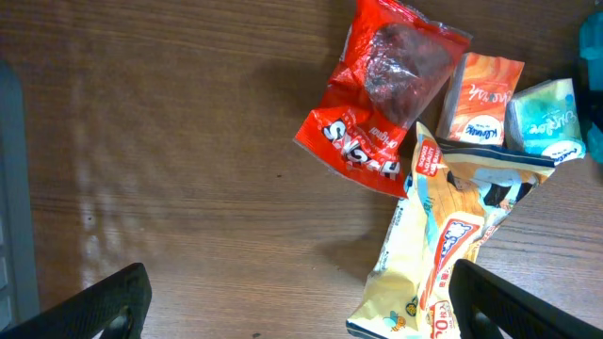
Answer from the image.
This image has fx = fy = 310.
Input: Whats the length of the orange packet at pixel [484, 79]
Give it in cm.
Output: 7.2 cm
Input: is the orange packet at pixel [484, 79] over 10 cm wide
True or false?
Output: false
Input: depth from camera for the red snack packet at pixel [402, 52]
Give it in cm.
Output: 24.1 cm
